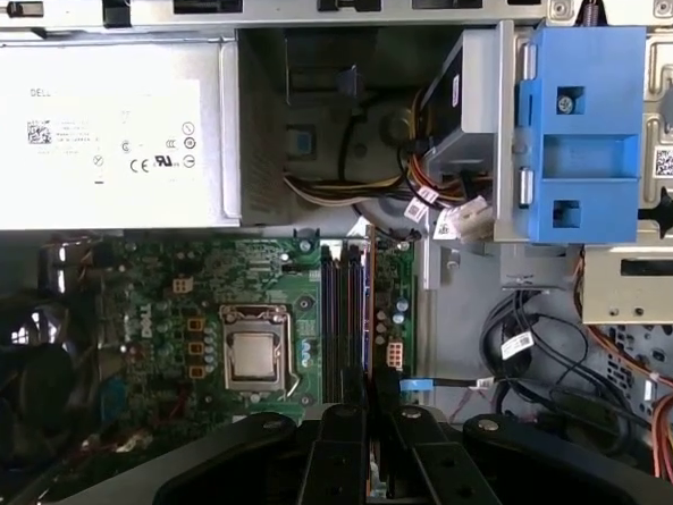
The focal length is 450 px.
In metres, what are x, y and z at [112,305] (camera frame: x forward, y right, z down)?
(0.341, -0.172, 0.041)

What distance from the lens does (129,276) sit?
0.339 m

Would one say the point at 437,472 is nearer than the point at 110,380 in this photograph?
Yes

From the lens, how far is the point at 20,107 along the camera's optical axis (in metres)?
0.189

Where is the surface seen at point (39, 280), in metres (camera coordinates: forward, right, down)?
(0.272, -0.183, 0.017)

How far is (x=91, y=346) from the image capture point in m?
0.288

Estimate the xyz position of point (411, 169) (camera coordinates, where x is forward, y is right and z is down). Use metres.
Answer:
(0.296, 0.049, -0.054)

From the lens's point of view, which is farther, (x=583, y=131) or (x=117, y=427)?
(x=117, y=427)

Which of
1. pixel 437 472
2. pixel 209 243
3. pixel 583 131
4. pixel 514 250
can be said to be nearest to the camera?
pixel 437 472

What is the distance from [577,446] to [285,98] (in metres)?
0.301

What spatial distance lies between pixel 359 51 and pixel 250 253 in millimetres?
187

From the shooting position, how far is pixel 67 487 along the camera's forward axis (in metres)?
0.290

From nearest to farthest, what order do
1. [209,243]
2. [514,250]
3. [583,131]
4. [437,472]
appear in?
[437,472]
[583,131]
[514,250]
[209,243]

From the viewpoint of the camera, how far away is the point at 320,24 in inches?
6.99

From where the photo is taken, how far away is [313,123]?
0.336 m

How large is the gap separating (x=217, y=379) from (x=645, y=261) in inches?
11.26

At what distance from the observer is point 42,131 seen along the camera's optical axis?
7.47 inches

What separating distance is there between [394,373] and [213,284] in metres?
0.213

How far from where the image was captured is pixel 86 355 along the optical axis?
0.926ft

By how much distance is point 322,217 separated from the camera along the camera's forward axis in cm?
34.0

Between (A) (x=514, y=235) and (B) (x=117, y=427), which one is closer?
(A) (x=514, y=235)

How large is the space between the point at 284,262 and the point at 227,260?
0.140ft

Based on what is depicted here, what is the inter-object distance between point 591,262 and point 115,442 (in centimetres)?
35.0
